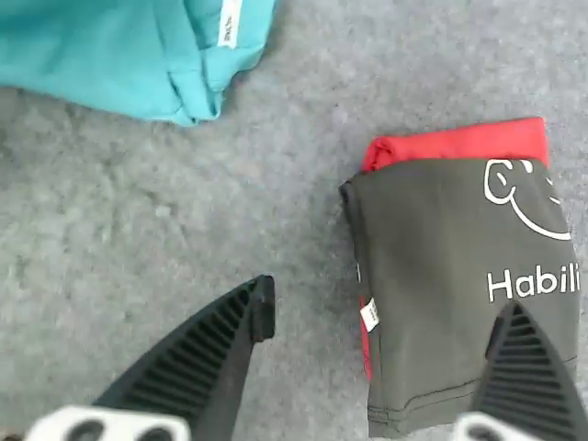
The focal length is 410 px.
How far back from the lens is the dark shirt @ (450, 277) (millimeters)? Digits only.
251
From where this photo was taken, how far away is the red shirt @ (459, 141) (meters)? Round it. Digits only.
0.27
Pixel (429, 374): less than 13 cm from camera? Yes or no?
no
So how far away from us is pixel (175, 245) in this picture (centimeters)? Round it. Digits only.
25
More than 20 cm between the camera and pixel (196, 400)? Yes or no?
no
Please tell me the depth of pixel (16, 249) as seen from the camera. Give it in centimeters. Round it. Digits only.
23
